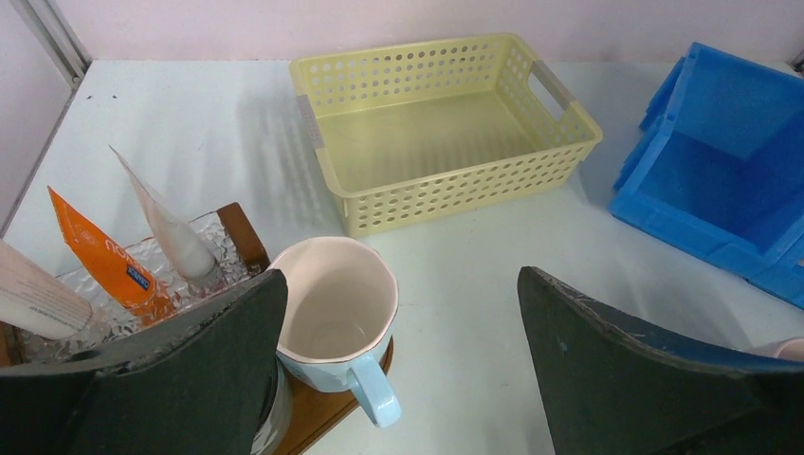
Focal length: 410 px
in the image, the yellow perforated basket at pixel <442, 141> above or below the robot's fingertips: Above
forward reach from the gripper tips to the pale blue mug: 74 millimeters
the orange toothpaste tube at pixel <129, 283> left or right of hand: Left
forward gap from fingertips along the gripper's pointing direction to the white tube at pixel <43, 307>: 45 millimeters
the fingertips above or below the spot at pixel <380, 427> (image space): Above
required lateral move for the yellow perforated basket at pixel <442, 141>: Right
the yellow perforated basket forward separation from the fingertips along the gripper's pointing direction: 338 millimeters
